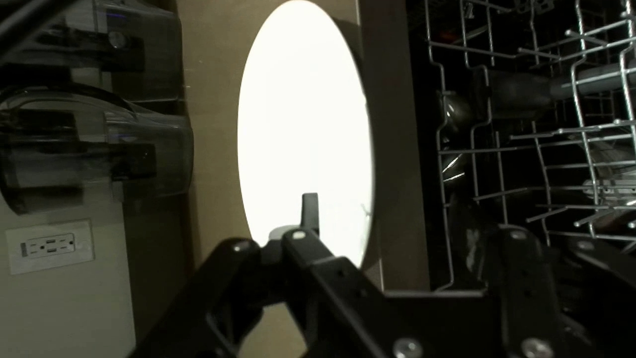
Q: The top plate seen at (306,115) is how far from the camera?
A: 9.9 inches from the camera.
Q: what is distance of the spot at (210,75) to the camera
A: 19.4 inches, roughly.
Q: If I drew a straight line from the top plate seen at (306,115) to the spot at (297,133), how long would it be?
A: Around 0.7 inches, point to point.
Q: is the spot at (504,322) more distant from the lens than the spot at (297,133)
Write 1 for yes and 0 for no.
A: 0
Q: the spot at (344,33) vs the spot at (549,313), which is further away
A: It would be the spot at (344,33).
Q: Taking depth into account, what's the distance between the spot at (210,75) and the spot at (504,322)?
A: Best guess: 19.2 inches.
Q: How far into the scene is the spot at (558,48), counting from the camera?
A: Somewhere near 16.4 inches.
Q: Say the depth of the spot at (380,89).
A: About 8.7 inches.
